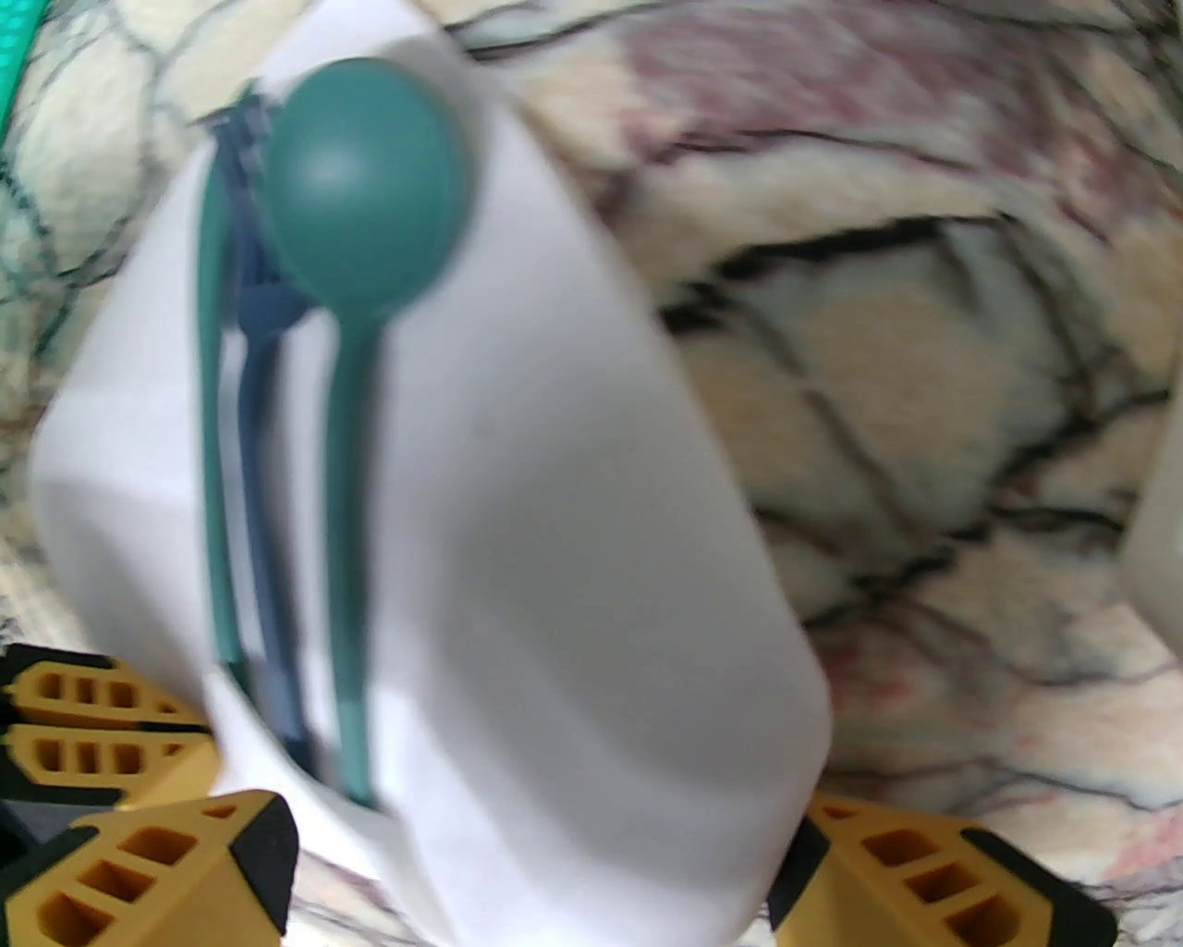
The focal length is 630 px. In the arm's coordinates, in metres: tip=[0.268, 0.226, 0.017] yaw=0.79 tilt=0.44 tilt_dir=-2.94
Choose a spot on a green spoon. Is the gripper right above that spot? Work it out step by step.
Green spoon: at (364, 183)
Going straight down, the gripper lands at: (571, 748)
Gap right in the image ≈ -0.030 m
Gap up in the image ≈ 0.093 m
Image right, in the arm's axes = (cos(yaw), sin(yaw)) = (cos(0.79), sin(0.79)) = (0.704, 0.710)
Image up, in the arm's axes = (-sin(yaw), cos(yaw)) = (-0.710, 0.704)
Move = gap right × image right + gap up × image up = -0.030 × (0.704, 0.710) + 0.093 × (-0.710, 0.704) = (-0.087, 0.044) m
New position = tip + move = (0.268, 0.226) + (-0.087, 0.044) = (0.181, 0.270) m
Length of the move = √((-0.087)² + 0.044²) = 0.097 m
Lined up (within 0.02 m)? 0.097 ≥ 0.02, so no
